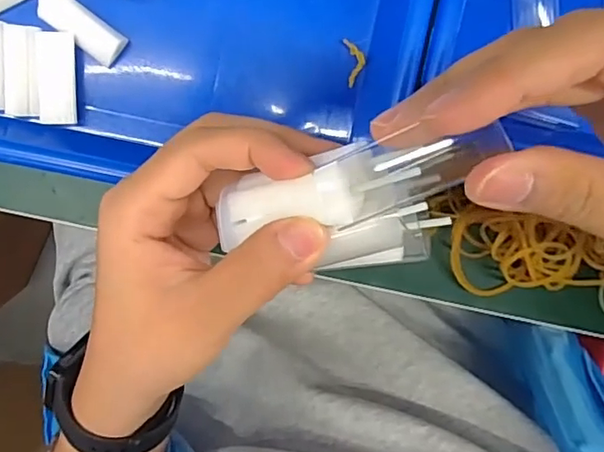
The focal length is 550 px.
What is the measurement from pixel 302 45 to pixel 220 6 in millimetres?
48

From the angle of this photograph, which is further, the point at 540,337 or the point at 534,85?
the point at 540,337

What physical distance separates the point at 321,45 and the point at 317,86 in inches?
0.84

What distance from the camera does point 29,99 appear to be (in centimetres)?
25.0

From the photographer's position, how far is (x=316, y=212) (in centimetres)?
17.8

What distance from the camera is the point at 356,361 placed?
1.246ft

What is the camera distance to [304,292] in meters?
0.41

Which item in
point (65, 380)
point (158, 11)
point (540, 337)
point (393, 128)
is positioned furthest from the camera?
point (540, 337)

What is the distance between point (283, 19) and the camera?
280mm

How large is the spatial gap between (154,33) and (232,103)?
5.5 cm

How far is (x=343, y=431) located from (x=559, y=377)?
116 mm

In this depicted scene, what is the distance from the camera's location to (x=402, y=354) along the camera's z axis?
0.36 m

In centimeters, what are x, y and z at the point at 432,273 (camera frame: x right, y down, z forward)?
(6.8, 2.4, 32.5)

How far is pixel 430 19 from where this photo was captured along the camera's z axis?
270 mm

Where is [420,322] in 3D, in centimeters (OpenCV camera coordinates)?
(7.9, 6.5, 42.0)

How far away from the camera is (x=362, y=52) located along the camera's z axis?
287 mm

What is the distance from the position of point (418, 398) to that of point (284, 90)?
0.19m

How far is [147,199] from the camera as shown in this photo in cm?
18.6

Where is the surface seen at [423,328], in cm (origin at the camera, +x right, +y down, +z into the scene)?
(8.1, 6.9, 41.7)

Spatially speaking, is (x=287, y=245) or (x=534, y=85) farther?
(x=287, y=245)

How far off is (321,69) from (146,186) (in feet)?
0.45

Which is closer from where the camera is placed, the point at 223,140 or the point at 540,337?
the point at 223,140

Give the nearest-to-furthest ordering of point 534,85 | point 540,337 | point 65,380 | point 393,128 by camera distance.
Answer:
point 534,85, point 393,128, point 65,380, point 540,337
